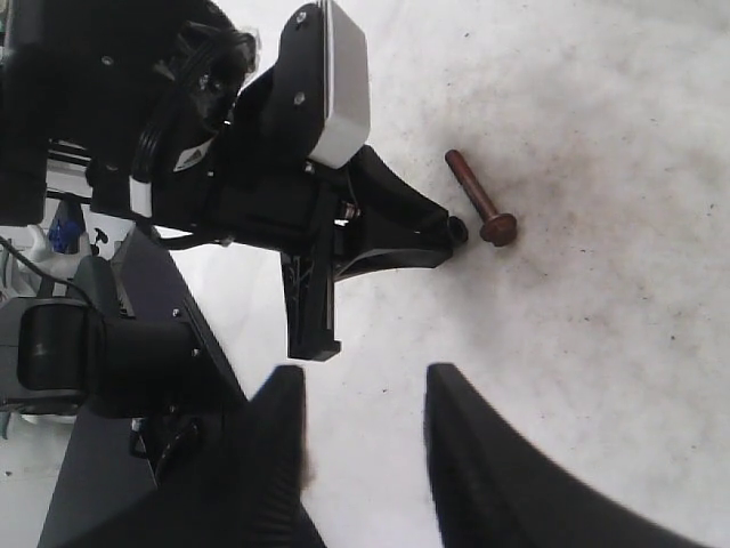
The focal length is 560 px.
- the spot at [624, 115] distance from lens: 266 millimetres
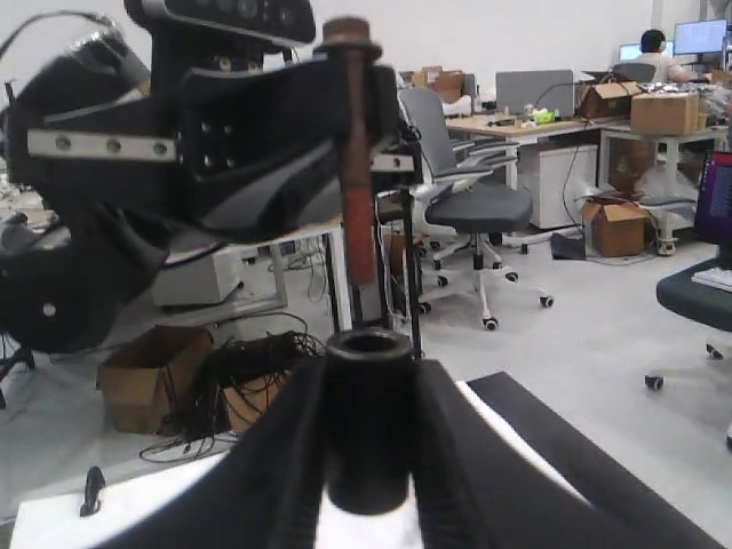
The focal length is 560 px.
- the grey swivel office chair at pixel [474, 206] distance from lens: 2723 millimetres
